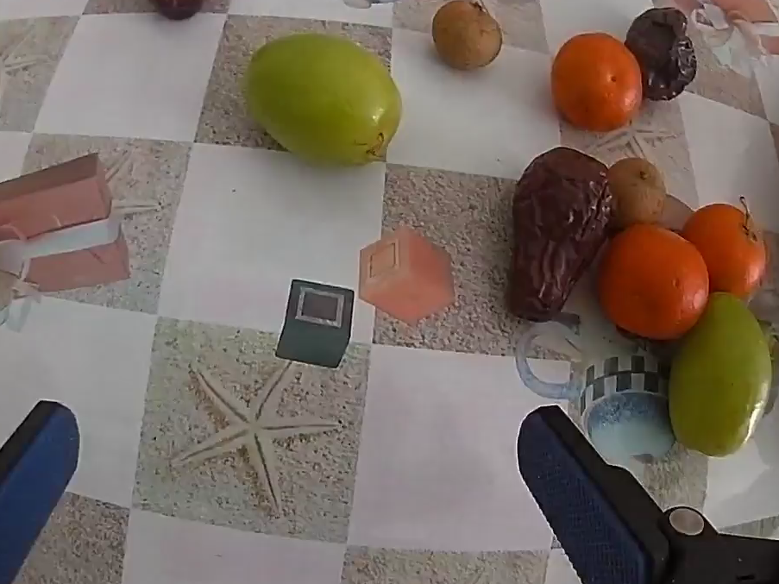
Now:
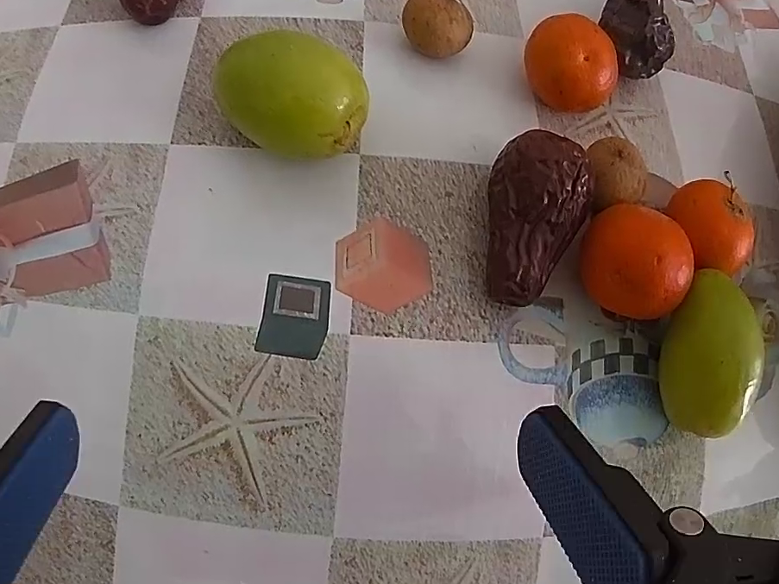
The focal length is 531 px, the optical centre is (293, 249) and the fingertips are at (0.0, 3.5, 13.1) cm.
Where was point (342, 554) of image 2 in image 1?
[355, 561]
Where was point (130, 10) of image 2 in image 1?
[156, 3]
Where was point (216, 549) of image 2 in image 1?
[229, 554]
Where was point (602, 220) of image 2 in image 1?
[622, 240]
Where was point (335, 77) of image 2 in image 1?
[370, 84]
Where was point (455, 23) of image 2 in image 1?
[485, 35]
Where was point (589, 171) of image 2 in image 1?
[613, 191]
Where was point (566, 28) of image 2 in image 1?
[594, 47]
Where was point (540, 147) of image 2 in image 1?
[568, 165]
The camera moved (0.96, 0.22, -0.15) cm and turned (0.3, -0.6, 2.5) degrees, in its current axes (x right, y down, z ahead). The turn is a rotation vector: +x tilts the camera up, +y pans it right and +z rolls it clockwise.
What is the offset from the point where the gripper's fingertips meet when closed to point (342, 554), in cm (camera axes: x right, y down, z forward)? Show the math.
In image 1: (355, 561)
Lens distortion: too large to triangulate
Depth ≈ 13.9 cm
Right of the camera ≈ 1.5 cm
Down from the camera ≈ 9.1 cm
Offset = (right, down, depth) - fingertips = (1.5, 9.1, 13.9) - (0.0, 3.5, 13.1) = (1.5, 5.6, 0.8) cm
Would the fingertips close on that exact spot? no
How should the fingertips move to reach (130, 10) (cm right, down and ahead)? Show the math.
In image 1: (156, 3)
Lens distortion: too large to triangulate
Depth ≈ 19.1 cm
Right of the camera ≈ -6.5 cm
Down from the camera ≈ -9.6 cm
Offset = (right, down, depth) - fingertips = (-6.5, -9.6, 19.1) - (0.0, 3.5, 13.1) = (-6.5, -13.1, 6.0) cm
Would the fingertips close on that exact spot? no
